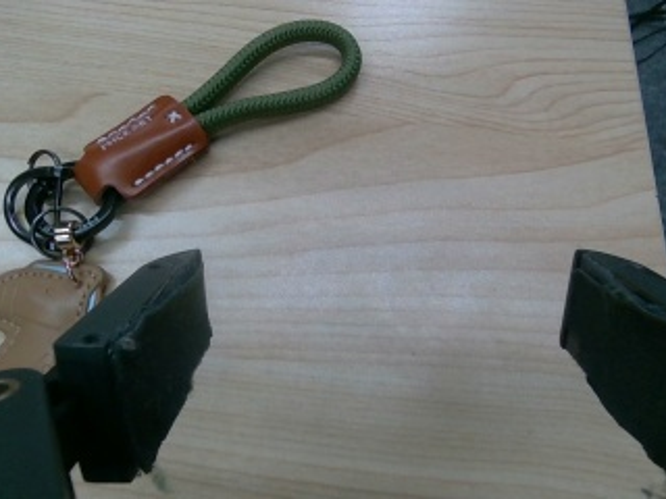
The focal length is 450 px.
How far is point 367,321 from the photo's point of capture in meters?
0.135

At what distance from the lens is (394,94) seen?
16.3 cm

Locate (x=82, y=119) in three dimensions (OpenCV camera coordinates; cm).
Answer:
(-8.5, -4.4, 15.6)

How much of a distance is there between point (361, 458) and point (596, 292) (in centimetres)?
7.7

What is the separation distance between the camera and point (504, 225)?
0.147 m

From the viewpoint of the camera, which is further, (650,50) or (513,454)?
(650,50)

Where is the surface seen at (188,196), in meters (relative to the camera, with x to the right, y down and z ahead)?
(-0.047, -0.017, 0.148)

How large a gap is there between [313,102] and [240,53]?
30 millimetres

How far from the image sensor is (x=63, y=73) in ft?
0.532

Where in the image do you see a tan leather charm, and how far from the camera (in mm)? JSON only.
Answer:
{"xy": [30, 306], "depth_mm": 133}

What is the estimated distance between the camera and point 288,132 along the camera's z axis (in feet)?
0.513

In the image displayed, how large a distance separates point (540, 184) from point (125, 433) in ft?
0.465

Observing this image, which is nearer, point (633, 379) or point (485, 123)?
point (633, 379)

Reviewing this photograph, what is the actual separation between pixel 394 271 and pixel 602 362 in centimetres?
6.9

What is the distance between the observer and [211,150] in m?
0.153

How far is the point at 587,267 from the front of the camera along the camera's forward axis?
0.084m

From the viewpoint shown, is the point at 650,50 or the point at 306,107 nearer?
the point at 306,107

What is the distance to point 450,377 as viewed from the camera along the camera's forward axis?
13.0 centimetres
